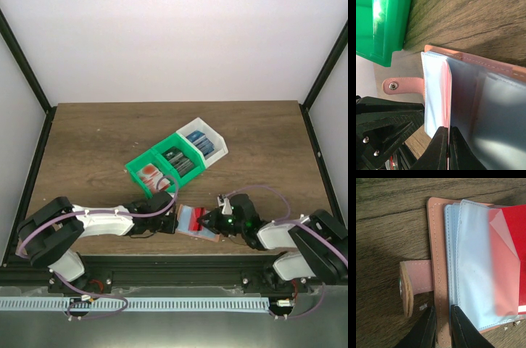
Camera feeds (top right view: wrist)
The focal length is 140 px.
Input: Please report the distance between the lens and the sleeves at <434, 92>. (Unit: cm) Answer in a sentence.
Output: The depth of the sleeves at <434, 92> is 13.1 cm.
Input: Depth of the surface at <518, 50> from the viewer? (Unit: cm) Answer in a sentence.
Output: Looking through the camera, the surface at <518, 50> is about 6.6 cm away.
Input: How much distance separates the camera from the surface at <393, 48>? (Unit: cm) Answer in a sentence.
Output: From the lens, the surface at <393, 48> is about 19.0 cm away.
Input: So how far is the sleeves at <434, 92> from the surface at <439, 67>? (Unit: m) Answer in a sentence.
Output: As the crow flies, the sleeves at <434, 92> to the surface at <439, 67> is 0.026 m.
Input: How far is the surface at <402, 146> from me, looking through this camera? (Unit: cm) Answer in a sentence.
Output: The range from the camera to the surface at <402, 146> is 33.7 cm.
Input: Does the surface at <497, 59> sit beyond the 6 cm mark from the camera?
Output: yes
